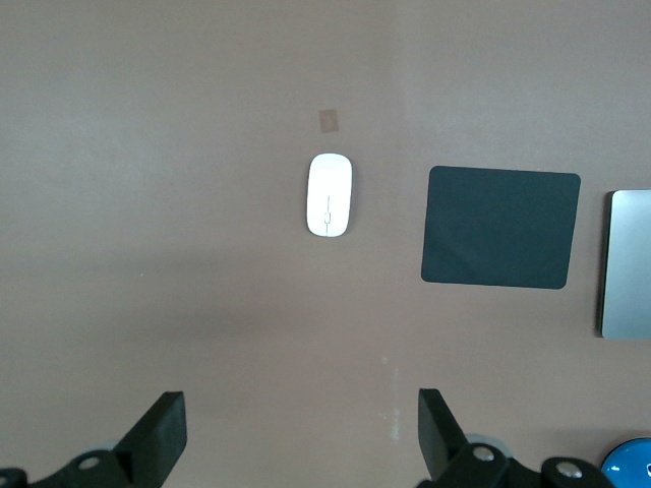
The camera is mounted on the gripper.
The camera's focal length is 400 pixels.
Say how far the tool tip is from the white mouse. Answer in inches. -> 15.8
